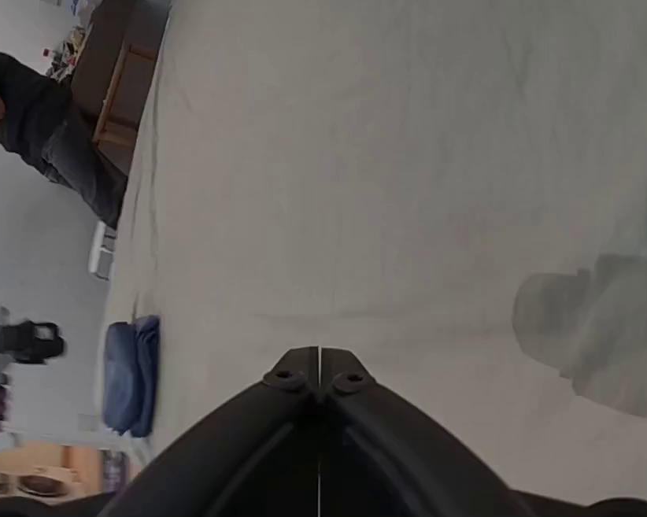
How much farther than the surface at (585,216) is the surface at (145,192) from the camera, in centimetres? 74.0
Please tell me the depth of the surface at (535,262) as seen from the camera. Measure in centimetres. 19.9
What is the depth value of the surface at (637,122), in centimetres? 15.8
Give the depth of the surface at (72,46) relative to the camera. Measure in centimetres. 156.0
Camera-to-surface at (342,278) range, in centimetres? 31.8
